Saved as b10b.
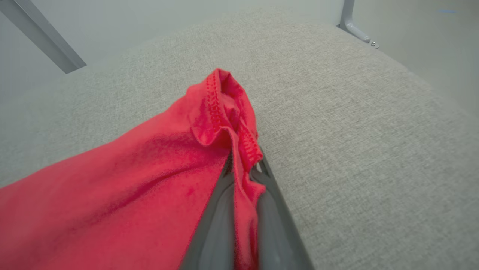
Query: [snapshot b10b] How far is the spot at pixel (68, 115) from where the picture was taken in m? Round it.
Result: 0.21 m
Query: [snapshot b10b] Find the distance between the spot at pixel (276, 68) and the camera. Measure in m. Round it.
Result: 0.20 m
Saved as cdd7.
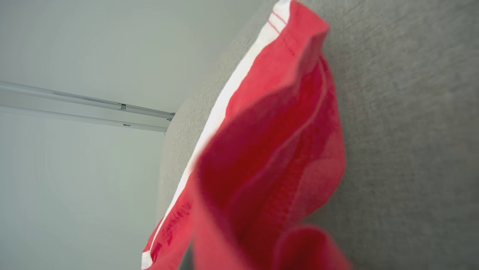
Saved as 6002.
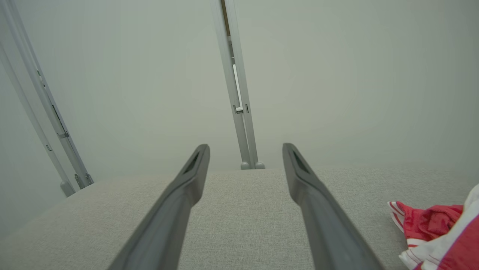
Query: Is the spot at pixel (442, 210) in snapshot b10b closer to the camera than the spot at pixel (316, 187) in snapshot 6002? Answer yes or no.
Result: no
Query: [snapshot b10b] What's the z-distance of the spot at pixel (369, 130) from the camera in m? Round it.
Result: 0.14 m
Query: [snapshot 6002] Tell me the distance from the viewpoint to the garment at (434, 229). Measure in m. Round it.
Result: 0.21 m
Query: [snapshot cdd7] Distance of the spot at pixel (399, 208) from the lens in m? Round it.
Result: 0.07 m
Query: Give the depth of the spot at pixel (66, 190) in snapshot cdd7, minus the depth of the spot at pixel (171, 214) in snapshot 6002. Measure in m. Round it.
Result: 0.76 m
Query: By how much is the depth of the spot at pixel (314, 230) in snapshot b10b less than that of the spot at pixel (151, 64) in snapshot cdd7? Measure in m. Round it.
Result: 0.60 m
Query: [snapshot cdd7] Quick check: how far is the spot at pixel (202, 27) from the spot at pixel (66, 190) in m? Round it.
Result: 0.95 m
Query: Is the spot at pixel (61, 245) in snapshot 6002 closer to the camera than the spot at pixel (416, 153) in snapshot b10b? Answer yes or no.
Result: no
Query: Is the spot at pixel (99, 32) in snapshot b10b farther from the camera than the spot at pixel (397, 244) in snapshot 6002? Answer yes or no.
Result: yes
